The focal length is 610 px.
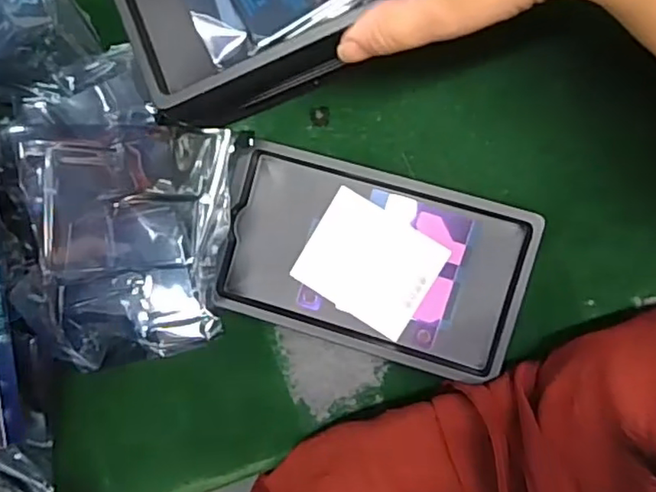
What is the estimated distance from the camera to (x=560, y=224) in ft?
1.047

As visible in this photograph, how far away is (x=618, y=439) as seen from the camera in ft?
0.766

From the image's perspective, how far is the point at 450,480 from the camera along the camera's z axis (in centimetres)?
25.3

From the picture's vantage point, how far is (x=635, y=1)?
20.7 cm

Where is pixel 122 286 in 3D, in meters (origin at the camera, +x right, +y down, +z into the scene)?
(-0.116, 0.023, 0.344)

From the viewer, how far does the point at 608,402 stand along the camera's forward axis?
0.244 meters

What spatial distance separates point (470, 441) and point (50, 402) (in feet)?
0.780

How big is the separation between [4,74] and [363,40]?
23.0 cm

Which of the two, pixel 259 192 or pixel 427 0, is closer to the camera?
pixel 427 0

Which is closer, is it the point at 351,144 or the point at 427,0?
the point at 427,0

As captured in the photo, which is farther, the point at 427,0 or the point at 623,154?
the point at 623,154

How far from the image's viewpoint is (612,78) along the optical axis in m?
0.310

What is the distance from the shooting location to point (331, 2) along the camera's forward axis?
265 millimetres

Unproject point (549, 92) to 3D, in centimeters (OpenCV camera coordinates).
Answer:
(11.5, -8.0, 31.7)

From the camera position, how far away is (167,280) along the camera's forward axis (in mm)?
343

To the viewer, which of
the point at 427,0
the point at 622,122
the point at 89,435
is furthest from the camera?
the point at 89,435

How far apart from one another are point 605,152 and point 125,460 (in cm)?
31.6

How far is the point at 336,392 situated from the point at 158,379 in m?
0.101

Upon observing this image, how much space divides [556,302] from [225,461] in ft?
0.667

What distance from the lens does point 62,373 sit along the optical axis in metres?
0.351

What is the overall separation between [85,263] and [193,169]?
0.261ft

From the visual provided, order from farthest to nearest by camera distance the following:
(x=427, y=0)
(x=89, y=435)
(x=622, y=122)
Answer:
1. (x=89, y=435)
2. (x=622, y=122)
3. (x=427, y=0)

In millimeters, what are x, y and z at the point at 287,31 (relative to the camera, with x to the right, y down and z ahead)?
(-18, -94, 268)
